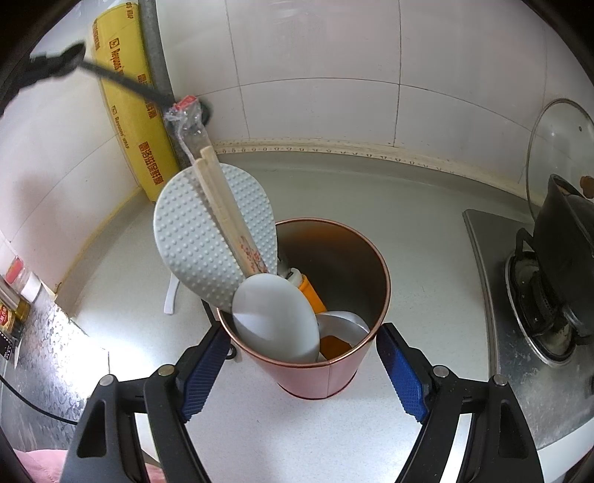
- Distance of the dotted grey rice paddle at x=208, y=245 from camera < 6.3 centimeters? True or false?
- False.
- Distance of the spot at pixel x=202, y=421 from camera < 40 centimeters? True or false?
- True.
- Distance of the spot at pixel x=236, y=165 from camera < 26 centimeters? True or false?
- False.
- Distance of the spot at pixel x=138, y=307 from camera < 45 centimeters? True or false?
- True.
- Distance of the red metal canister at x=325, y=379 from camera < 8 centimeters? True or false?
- False.
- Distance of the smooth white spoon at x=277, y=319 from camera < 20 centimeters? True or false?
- True.
